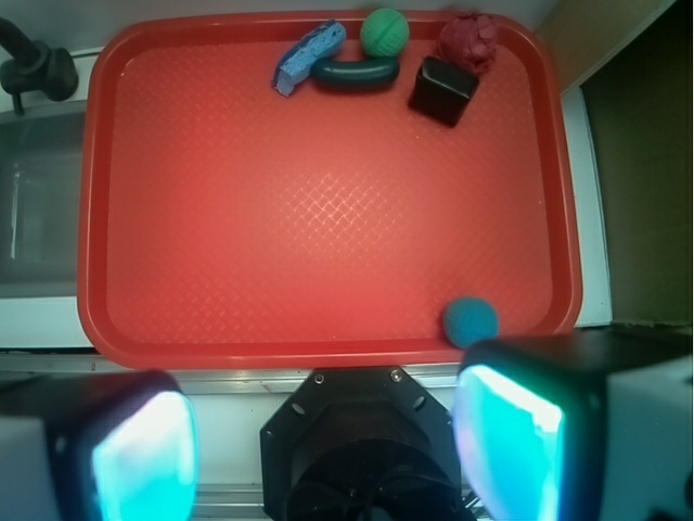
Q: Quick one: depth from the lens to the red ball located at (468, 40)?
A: ~27.6 centimetres
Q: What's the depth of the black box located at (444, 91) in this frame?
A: ~26.8 centimetres
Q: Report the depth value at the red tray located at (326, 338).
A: ~28.8 centimetres
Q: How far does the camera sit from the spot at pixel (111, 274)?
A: ~28.8 centimetres
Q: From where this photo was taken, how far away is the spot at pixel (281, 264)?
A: ~29.2 centimetres
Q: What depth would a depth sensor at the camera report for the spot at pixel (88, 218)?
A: ~28.1 centimetres
